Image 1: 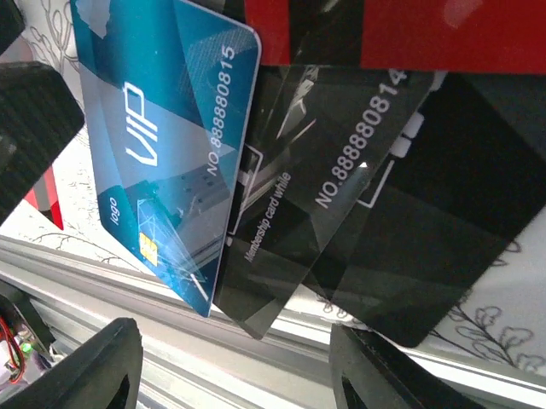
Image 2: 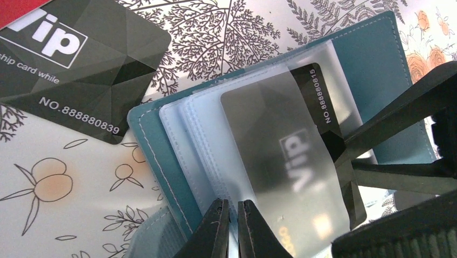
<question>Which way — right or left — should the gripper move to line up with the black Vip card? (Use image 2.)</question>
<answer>Left.</answer>
